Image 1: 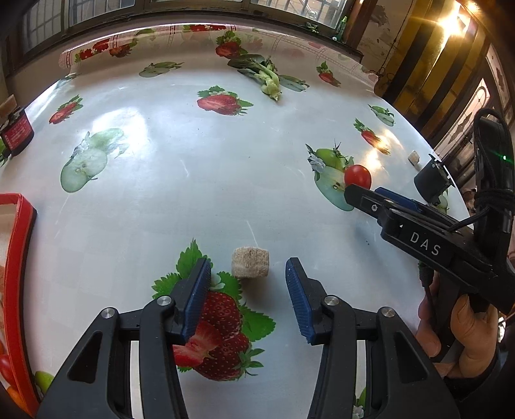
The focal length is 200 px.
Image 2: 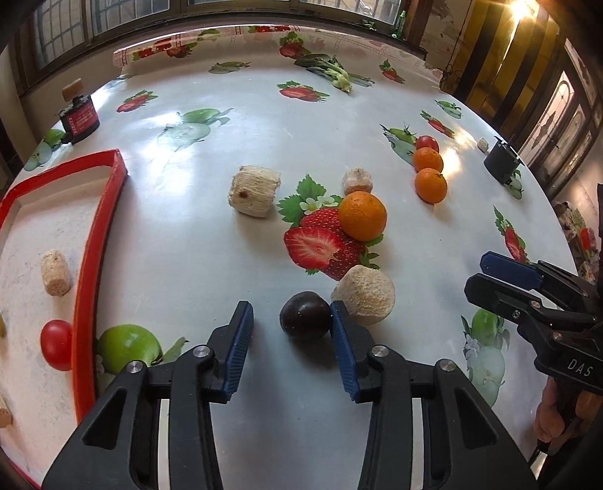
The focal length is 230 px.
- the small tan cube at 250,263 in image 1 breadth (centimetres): 2
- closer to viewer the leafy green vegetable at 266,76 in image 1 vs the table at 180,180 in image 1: table
